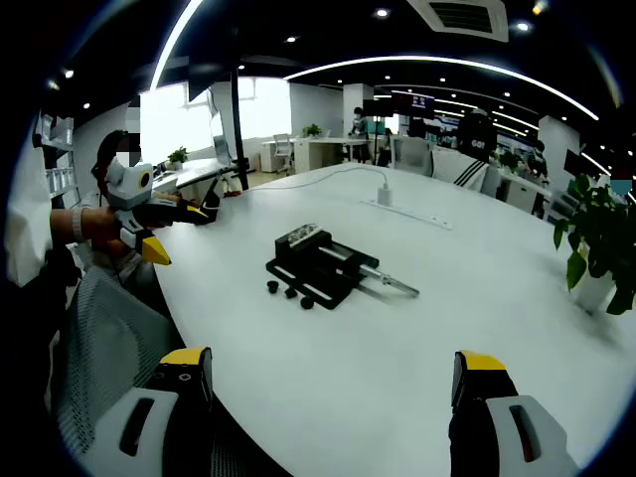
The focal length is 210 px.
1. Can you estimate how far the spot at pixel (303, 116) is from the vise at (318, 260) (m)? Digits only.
5.706
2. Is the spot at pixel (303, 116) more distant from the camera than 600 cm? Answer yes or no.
no
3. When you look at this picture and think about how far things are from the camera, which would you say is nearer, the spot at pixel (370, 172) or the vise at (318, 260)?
vise at (318, 260)
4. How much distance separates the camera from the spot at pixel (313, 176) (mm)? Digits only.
922
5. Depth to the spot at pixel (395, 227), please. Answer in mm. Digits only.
488
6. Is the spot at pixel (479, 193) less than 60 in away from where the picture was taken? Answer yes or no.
yes
